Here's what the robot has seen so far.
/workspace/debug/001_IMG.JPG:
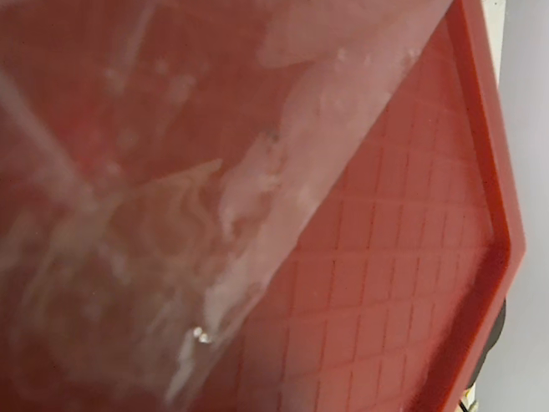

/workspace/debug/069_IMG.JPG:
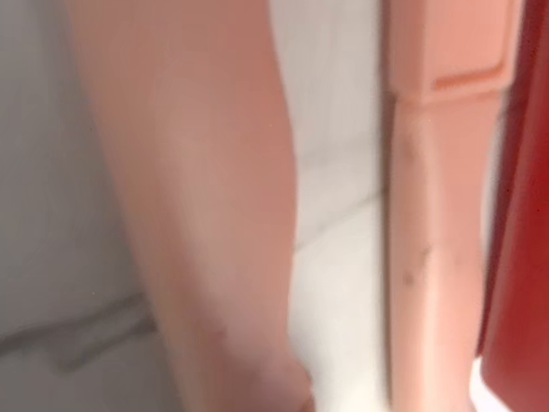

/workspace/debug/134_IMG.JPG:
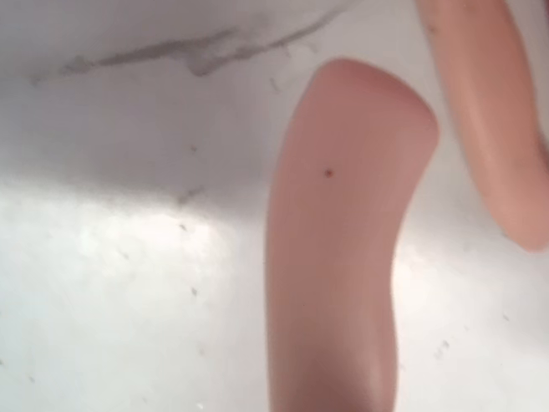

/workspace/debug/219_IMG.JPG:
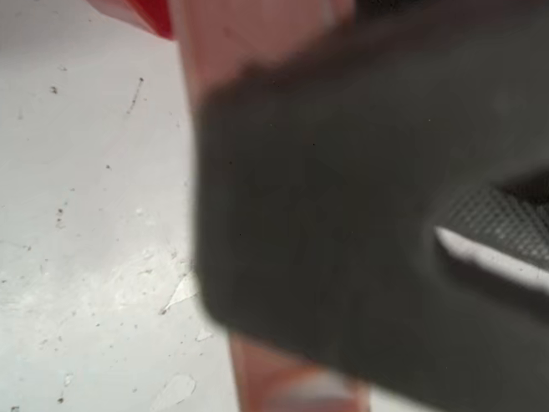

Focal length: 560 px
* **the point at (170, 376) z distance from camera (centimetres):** 22
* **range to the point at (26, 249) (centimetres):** 18
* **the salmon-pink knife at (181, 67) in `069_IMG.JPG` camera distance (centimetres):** 6
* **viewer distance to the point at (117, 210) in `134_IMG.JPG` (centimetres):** 12
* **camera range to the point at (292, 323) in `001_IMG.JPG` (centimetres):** 9
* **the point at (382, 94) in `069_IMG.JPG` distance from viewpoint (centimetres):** 7
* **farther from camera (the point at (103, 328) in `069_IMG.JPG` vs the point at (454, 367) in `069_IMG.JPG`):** point at (454, 367) in `069_IMG.JPG`
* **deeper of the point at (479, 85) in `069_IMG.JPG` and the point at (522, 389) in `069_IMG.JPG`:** point at (522, 389) in `069_IMG.JPG`
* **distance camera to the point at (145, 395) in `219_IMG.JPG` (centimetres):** 21
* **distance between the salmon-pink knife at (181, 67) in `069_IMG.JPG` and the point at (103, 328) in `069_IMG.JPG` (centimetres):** 3
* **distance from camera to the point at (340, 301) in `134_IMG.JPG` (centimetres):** 8
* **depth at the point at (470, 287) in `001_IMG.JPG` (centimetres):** 15
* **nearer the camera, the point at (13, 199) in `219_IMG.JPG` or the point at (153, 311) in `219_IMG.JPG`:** point at (13, 199) in `219_IMG.JPG`
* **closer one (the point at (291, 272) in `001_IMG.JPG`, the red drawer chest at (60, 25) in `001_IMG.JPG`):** red drawer chest at (60, 25) in `001_IMG.JPG`
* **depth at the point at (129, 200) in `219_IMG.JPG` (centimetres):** 19
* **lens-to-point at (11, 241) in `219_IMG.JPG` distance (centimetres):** 18
